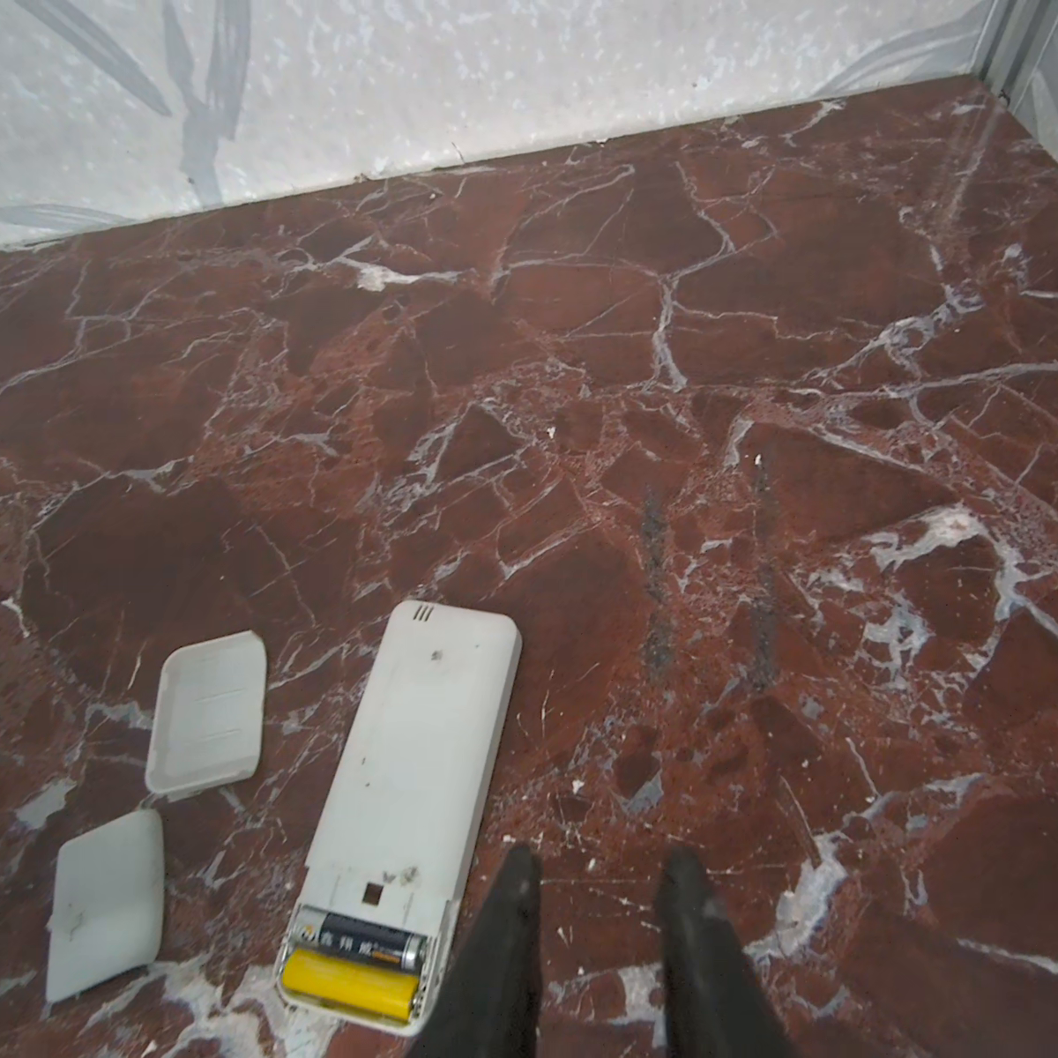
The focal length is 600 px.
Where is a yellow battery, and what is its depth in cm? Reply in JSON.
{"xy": [359, 986], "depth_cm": 18.8}
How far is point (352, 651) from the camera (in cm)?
25.5
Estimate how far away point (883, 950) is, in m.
0.191
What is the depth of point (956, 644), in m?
0.236
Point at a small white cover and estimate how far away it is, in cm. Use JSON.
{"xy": [205, 733], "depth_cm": 23.6}
